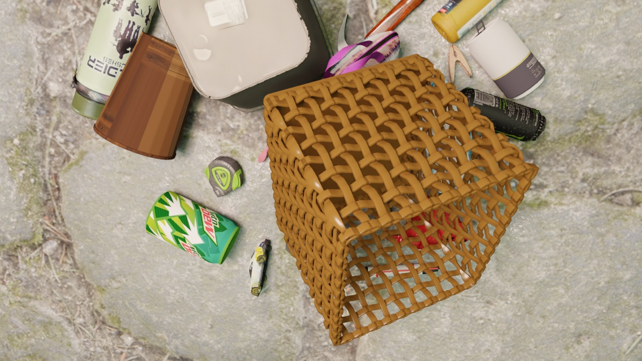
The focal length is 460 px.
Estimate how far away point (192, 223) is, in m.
0.766
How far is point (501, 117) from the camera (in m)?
0.683
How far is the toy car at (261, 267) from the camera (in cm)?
83.1
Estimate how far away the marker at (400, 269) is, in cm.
81.7
